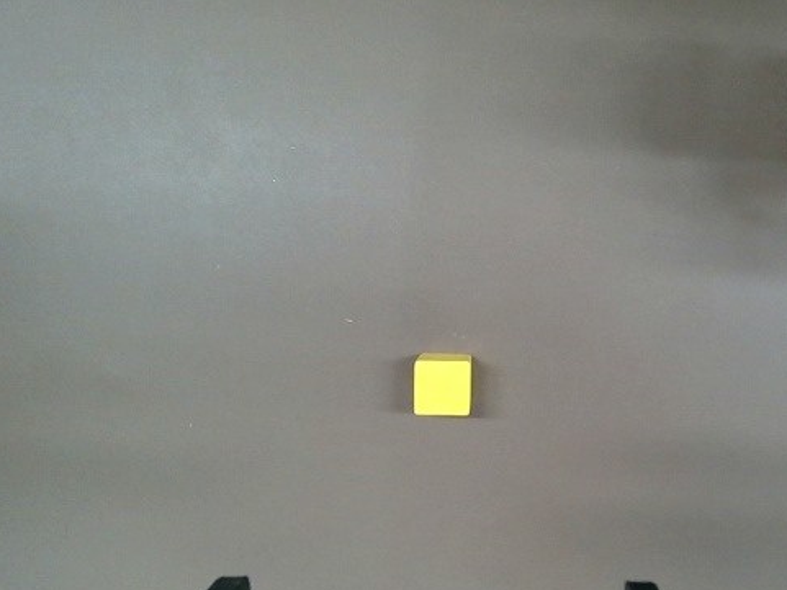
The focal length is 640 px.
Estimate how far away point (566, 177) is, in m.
0.579
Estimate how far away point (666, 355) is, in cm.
60.6
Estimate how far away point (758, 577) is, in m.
0.643
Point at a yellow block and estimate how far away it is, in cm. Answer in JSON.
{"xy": [442, 384], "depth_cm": 55.9}
